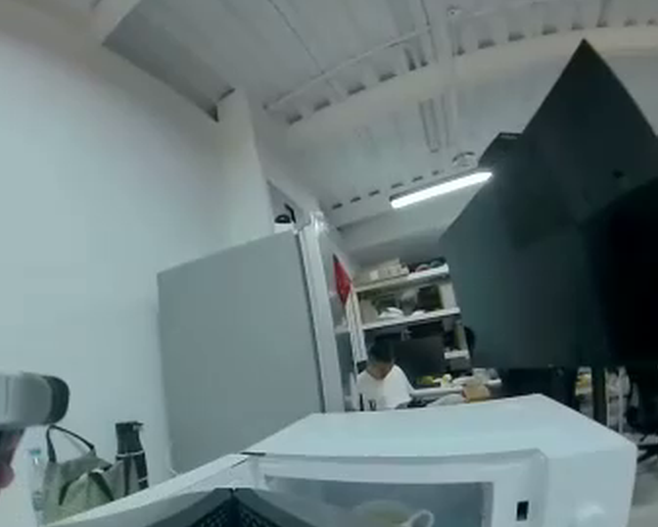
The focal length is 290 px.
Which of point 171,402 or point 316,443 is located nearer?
point 316,443

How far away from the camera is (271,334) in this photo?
0.757m

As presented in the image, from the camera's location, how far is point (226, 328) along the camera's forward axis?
2.572ft

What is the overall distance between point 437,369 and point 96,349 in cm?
264.8

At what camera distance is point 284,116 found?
7.600 feet

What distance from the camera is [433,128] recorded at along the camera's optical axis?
2759 mm

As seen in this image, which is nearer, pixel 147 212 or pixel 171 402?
pixel 171 402

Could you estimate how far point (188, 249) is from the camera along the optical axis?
4.106 feet

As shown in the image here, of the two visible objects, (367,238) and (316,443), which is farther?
(367,238)

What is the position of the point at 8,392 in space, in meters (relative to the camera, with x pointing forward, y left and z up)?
(0.061, 0.117, -0.041)

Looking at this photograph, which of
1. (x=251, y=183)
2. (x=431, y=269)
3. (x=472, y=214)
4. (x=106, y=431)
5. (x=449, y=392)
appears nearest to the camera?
(x=106, y=431)

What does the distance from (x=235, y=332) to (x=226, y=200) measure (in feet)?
3.695

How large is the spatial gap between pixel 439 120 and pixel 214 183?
2.061 m

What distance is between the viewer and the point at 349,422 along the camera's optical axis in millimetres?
482

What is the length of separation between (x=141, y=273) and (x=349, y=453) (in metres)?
0.987

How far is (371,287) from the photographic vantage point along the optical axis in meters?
3.474

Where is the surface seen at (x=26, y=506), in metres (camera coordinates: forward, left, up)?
(0.304, 0.704, -0.554)

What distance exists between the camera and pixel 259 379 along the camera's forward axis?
0.727 metres

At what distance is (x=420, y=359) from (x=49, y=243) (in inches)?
109.19

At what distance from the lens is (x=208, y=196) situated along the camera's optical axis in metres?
1.537

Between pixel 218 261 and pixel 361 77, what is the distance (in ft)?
6.334

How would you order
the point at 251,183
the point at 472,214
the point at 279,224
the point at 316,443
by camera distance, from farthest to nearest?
the point at 251,183 > the point at 472,214 > the point at 279,224 > the point at 316,443

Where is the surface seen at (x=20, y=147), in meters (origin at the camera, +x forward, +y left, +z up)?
(0.632, 0.914, 0.453)
